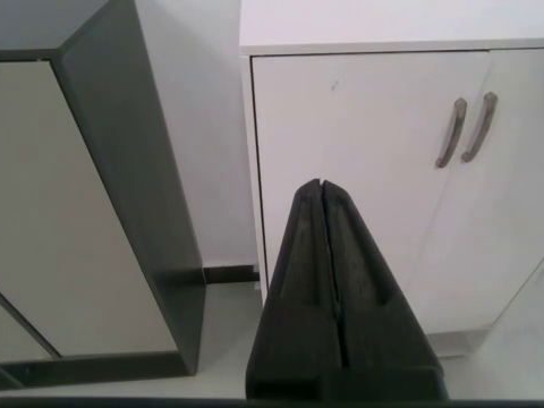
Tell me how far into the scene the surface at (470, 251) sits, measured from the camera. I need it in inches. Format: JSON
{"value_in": 25.3}

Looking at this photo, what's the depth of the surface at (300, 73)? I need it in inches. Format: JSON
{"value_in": 16.4}

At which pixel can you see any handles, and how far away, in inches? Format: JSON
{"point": [458, 133], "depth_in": 18.2}

